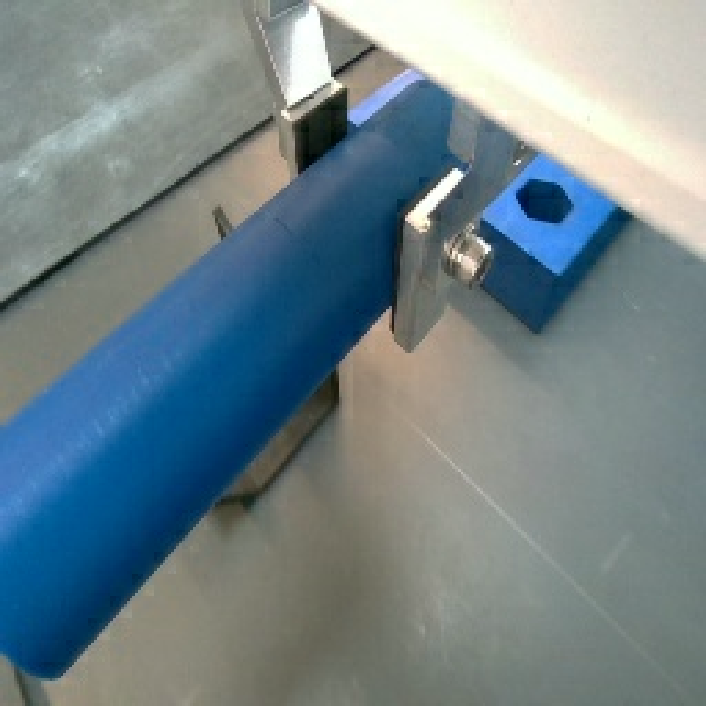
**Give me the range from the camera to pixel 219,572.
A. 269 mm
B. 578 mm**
A.

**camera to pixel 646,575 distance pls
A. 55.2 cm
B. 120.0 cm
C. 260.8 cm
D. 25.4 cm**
D.

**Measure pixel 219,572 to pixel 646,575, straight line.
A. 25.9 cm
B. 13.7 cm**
A.

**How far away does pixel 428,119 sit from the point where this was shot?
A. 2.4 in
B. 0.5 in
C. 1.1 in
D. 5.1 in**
D.

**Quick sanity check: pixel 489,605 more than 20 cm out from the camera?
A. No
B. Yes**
B.

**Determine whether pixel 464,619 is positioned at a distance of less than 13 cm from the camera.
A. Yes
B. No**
B.

